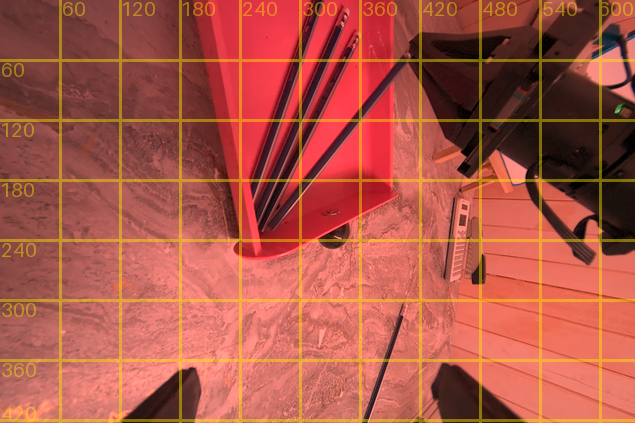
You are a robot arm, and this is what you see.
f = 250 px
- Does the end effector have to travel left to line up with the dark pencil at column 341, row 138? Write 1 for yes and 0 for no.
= 0
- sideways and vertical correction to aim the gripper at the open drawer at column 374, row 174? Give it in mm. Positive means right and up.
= +60, +19
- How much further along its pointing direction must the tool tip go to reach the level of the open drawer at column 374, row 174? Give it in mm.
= 199
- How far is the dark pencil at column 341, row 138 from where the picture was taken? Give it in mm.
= 192
